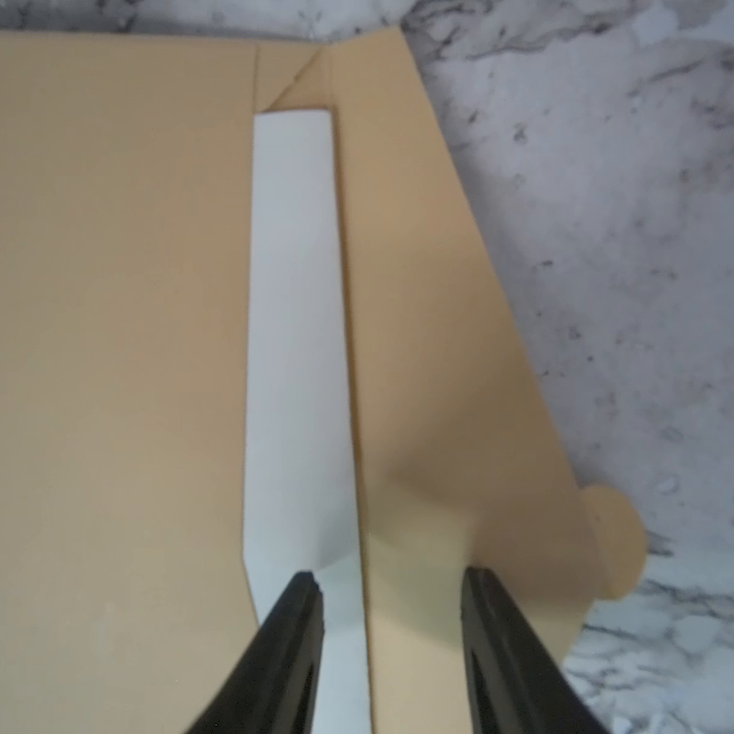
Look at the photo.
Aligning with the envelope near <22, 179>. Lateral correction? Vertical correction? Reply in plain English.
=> That's 3.5in left and 3.2in up.
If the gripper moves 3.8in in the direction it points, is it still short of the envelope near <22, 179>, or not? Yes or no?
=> No.
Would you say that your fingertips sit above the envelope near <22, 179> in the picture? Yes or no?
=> No.
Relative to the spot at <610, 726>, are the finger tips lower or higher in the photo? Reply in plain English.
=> The finger tips are higher in the photo.
